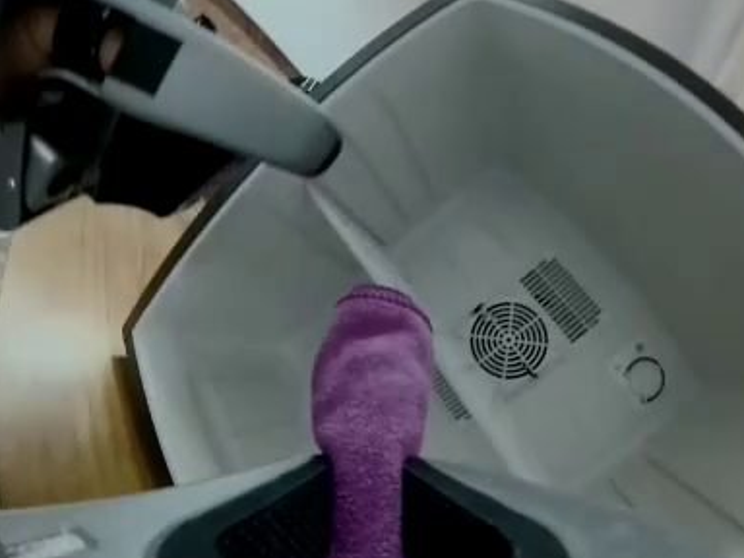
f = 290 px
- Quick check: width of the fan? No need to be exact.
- 83 millimeters
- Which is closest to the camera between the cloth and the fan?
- the cloth
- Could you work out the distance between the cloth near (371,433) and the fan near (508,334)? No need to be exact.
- 233 millimeters
